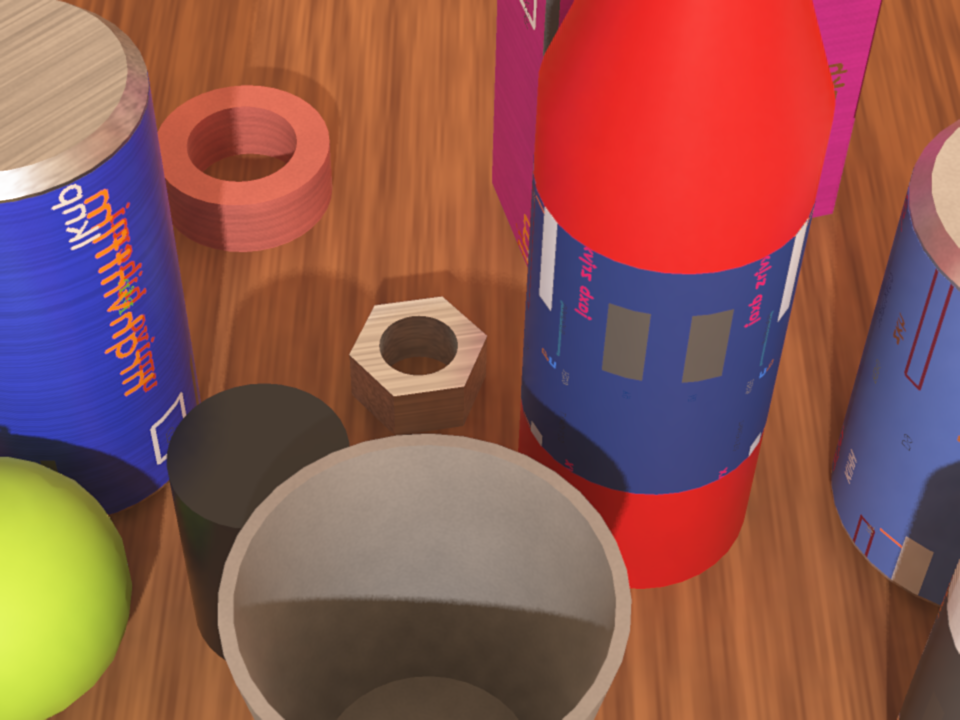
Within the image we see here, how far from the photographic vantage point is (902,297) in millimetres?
396

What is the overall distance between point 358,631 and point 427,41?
0.788 feet

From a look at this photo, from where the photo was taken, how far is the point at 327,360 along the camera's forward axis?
496 millimetres

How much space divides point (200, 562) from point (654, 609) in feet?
0.376

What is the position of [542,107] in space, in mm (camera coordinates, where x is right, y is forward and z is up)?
(12, 358, 50)

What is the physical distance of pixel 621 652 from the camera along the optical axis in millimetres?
347

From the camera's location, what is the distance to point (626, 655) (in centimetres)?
43.7

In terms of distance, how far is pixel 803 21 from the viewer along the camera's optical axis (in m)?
0.338

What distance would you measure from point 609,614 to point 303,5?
0.988 feet

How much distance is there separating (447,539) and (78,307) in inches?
3.79

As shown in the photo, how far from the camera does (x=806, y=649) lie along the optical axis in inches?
17.27

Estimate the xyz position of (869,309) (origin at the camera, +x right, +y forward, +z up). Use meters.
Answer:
(0.111, 0.511, 0.014)

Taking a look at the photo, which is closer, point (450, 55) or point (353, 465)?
point (353, 465)

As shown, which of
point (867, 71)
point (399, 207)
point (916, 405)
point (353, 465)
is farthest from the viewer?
point (867, 71)

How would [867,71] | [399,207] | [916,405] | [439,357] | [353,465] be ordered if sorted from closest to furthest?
[353,465] < [916,405] < [439,357] < [399,207] < [867,71]

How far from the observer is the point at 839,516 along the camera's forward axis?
1.506 ft

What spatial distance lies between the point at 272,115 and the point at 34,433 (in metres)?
0.148

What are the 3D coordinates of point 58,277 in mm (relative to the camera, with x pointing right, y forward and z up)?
(-91, 389, 18)

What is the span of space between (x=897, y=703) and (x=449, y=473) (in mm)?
129

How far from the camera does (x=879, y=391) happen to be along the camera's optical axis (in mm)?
418

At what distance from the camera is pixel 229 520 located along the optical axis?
0.387 meters

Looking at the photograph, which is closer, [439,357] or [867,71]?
[439,357]

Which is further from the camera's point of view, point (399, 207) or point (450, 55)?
point (450, 55)
